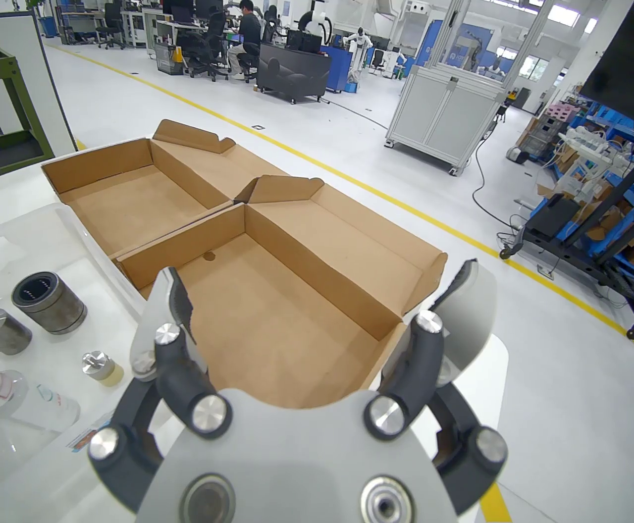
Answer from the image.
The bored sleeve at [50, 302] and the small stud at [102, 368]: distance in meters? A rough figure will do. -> ~0.1m
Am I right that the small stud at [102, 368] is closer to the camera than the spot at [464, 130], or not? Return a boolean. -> true
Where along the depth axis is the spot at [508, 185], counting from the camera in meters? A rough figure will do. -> ~2.6m
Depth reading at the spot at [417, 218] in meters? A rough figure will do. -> ~1.8m
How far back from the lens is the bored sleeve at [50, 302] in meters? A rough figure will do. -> ~0.3m
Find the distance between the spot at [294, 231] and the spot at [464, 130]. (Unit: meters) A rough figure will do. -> ~2.7m
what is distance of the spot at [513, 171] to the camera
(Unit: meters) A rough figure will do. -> ~3.0m
